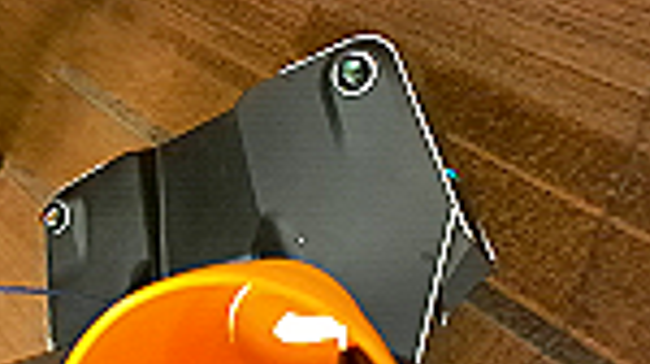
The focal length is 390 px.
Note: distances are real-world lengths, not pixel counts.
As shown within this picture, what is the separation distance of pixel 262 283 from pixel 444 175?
1.163 feet

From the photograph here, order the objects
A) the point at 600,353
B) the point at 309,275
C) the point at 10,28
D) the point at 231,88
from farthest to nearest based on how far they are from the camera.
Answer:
the point at 10,28 → the point at 231,88 → the point at 600,353 → the point at 309,275

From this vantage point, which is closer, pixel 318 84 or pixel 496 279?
pixel 318 84

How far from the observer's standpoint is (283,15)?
84.0 centimetres

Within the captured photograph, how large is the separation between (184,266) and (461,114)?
52.6 centimetres

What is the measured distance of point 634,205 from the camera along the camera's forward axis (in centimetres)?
61.0

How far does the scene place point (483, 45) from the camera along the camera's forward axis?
70.2 centimetres

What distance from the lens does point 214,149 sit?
1.884ft

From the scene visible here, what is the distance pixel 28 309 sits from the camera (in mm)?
1020

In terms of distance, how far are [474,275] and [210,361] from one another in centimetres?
37.3

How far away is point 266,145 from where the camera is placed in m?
0.53

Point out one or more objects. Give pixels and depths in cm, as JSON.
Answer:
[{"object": "bright orange round bowl", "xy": [218, 327], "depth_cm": 14.8}, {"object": "dark wooden floor", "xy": [556, 106], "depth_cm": 65.6}]

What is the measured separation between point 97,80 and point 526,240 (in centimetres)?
105.3

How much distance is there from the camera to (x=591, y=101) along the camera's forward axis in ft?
2.11

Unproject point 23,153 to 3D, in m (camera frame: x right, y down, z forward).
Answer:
(-0.850, -0.080, 1.076)

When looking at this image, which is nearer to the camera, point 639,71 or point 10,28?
point 639,71

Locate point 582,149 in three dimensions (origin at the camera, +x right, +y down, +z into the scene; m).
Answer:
(0.410, -0.052, 0.639)

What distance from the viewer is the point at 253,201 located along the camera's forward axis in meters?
0.53
